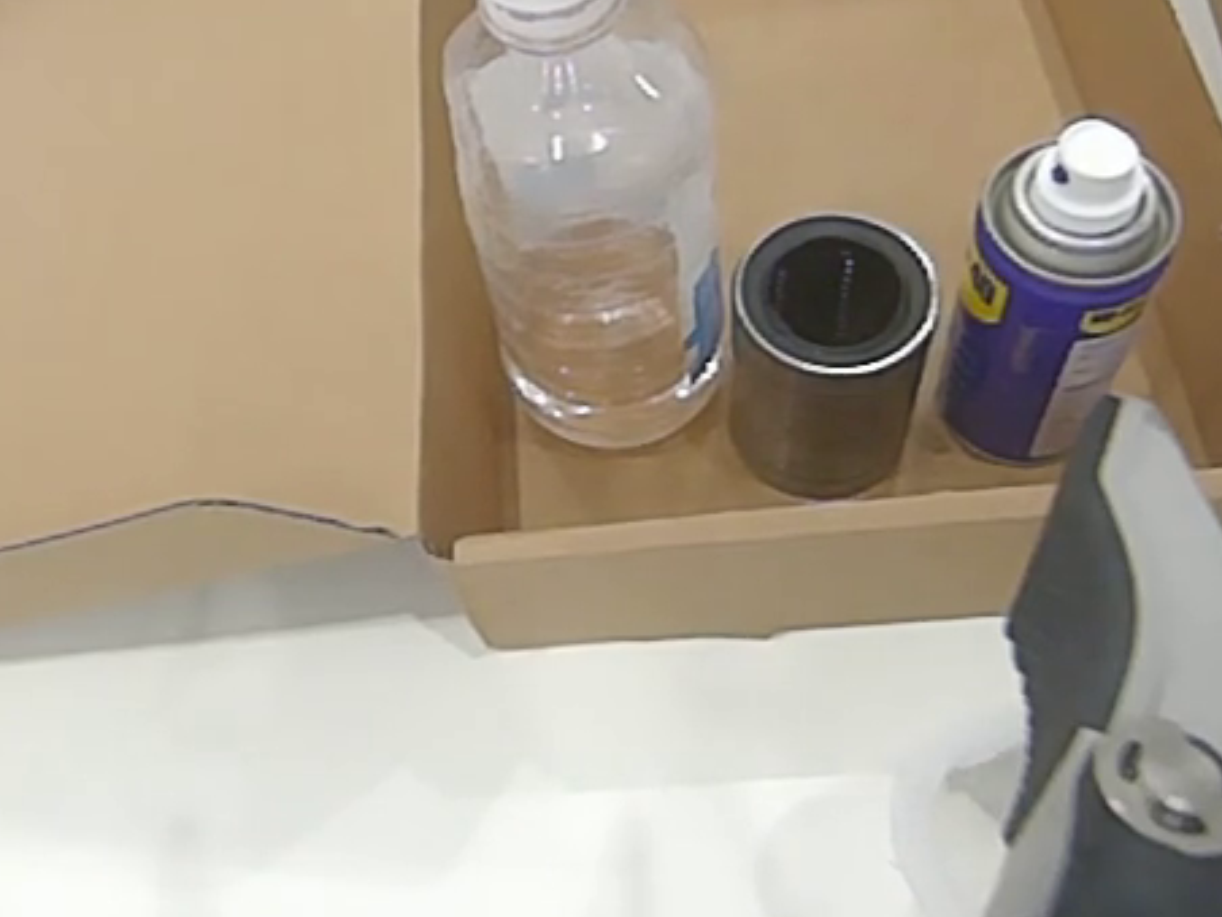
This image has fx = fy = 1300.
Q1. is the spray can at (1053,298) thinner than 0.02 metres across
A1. No.

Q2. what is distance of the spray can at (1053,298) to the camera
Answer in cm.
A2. 29.6 centimetres.

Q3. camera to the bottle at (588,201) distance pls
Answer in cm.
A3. 30.7 centimetres.

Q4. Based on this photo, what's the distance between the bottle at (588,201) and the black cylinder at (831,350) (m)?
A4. 0.071 metres.

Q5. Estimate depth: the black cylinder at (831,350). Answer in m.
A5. 0.317 metres.

